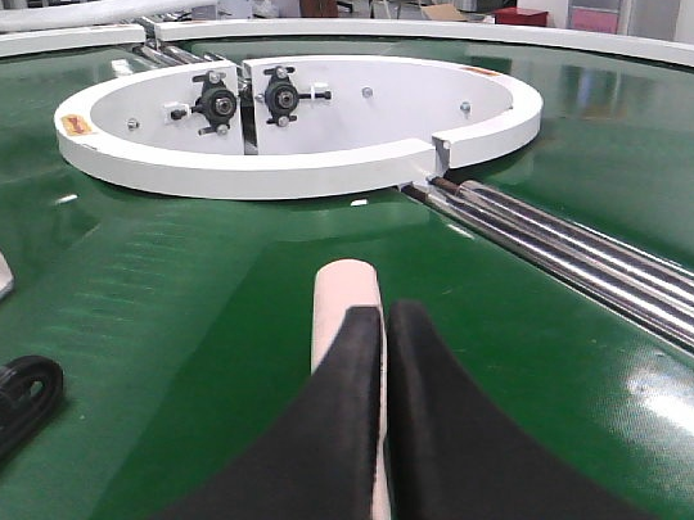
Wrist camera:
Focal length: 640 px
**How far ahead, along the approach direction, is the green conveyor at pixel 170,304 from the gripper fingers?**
Around 0.297 metres to go.

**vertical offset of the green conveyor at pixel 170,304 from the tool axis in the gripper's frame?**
Move the gripper 0.169 metres down.

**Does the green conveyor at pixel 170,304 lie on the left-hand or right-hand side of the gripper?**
My answer: left.

